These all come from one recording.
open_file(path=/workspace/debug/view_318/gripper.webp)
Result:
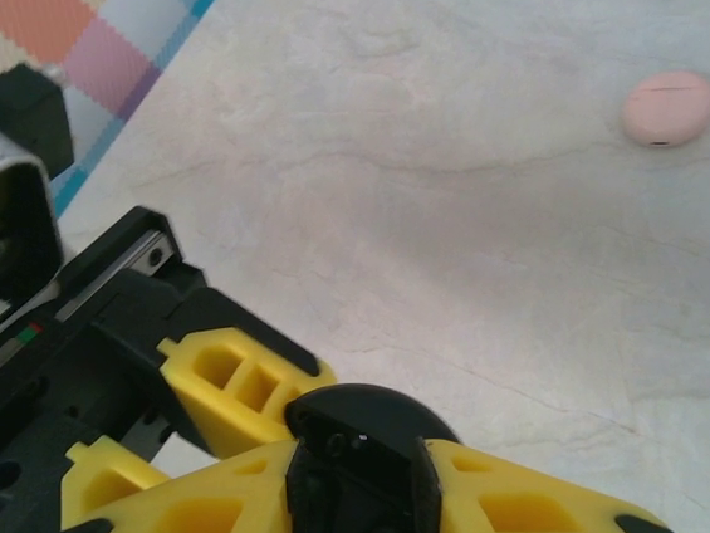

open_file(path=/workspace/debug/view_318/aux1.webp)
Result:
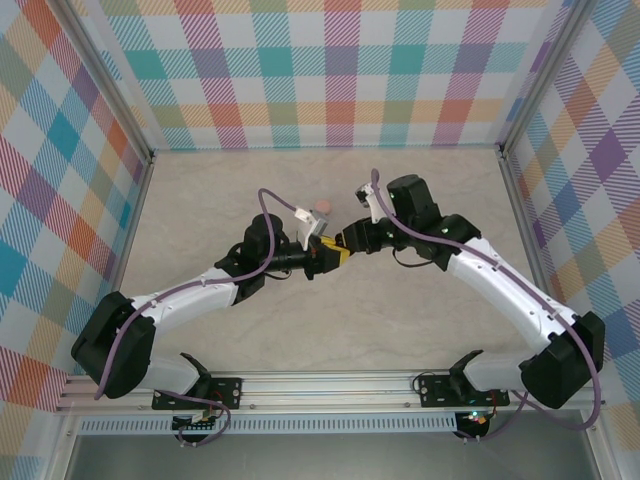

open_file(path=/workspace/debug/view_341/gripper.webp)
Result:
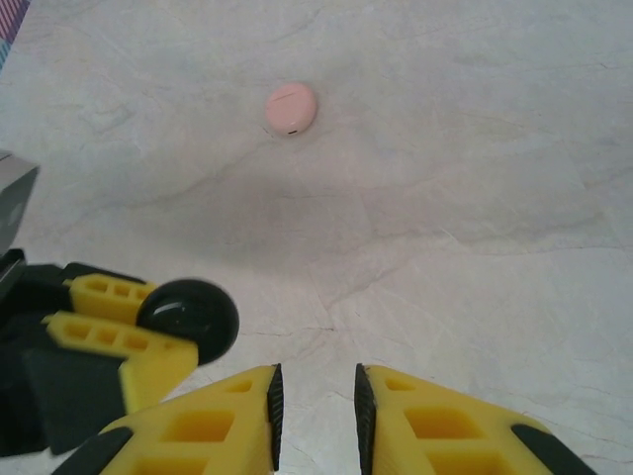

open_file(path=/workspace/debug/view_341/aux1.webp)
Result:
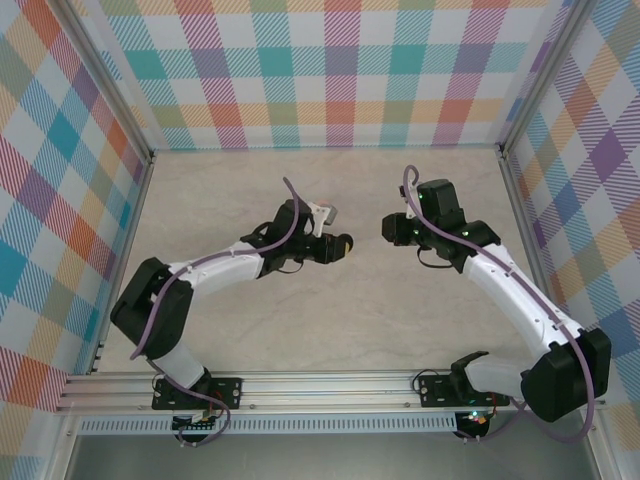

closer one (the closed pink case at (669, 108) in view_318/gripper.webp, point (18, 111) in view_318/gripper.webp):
Point (18, 111) in view_318/gripper.webp.
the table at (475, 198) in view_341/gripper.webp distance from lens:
29.0 cm.
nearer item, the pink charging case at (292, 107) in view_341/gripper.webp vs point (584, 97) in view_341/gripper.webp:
Point (584, 97) in view_341/gripper.webp.
